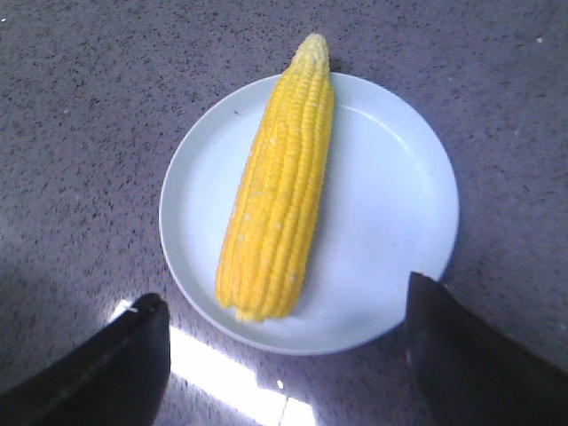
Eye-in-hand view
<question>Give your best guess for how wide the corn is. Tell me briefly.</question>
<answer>Best guess: 4.6cm.</answer>
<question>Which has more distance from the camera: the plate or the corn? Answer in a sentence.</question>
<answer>The plate is further.</answer>
